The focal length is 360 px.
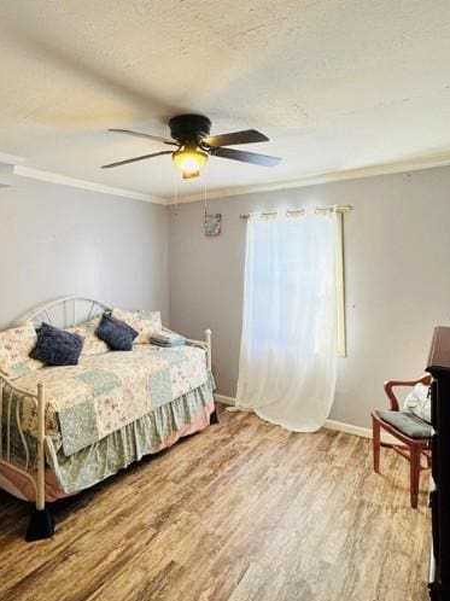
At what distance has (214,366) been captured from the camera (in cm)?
447

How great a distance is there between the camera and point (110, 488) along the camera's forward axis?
2.69 m

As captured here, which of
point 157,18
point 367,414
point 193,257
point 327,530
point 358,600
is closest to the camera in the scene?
point 157,18

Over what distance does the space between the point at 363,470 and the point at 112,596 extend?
2.03 metres

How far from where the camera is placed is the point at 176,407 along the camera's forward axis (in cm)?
327

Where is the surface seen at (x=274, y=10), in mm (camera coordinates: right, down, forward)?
(171, -1025, 1175)

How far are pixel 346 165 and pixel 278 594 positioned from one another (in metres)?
3.06

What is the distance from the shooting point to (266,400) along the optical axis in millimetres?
4011

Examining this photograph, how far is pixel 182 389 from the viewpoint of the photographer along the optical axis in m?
3.28

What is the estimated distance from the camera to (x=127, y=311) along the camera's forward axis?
3828 millimetres

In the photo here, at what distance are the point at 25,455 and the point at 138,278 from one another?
236 cm

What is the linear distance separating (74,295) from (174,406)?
146 centimetres

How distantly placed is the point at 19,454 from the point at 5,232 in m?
1.73

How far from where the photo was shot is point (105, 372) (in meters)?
2.74

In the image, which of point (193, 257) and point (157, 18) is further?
point (193, 257)

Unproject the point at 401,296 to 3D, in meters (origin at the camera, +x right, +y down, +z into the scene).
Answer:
(1.51, -0.07, 3.32)

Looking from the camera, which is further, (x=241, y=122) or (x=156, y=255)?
(x=156, y=255)

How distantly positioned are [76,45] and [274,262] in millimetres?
2820

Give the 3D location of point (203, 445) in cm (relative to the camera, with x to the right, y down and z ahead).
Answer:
(-22, 127, 336)

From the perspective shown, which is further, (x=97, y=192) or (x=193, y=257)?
(x=193, y=257)

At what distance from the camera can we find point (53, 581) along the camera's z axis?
190 centimetres

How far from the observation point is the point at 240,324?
13.9 feet

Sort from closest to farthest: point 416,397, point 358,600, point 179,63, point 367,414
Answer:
point 179,63, point 358,600, point 416,397, point 367,414
